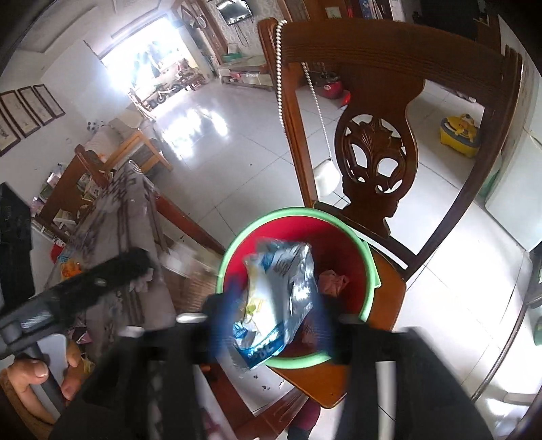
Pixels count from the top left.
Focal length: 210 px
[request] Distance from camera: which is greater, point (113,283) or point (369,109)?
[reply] point (369,109)
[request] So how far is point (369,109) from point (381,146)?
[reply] 66mm
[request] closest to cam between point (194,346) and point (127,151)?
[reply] point (194,346)
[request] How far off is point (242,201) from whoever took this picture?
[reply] 1366mm
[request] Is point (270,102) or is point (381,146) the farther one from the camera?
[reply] point (270,102)
